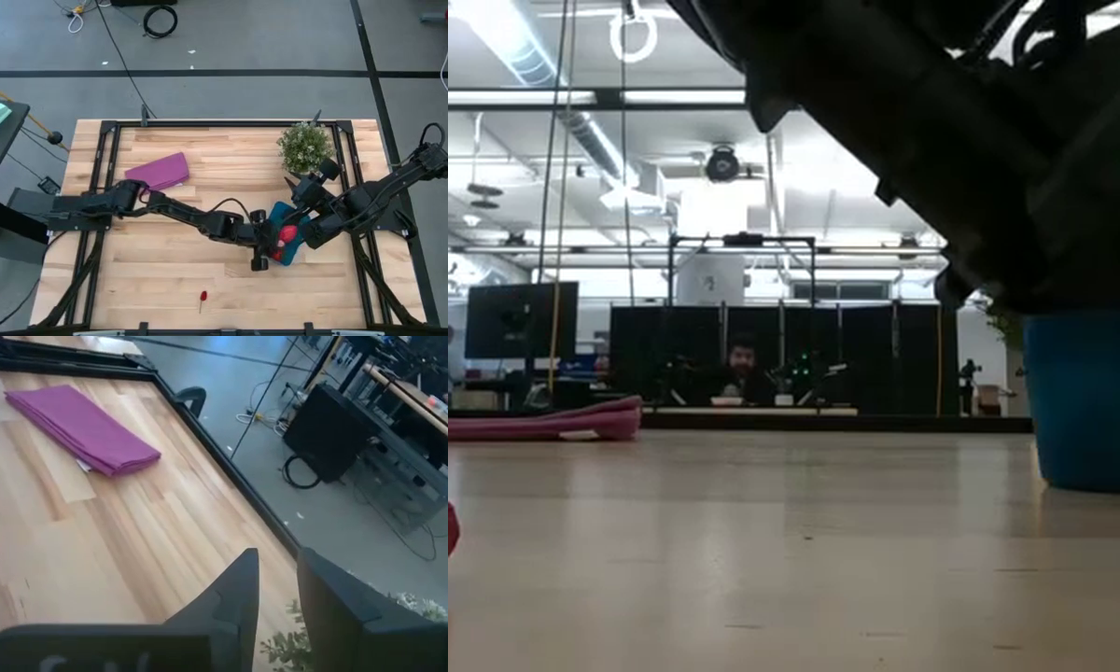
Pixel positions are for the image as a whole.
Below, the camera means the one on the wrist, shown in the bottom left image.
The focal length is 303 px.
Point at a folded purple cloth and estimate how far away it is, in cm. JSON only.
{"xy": [83, 427], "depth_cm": 49.6}
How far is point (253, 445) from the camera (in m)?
2.439
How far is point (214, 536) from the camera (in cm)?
49.6
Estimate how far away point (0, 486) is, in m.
0.381
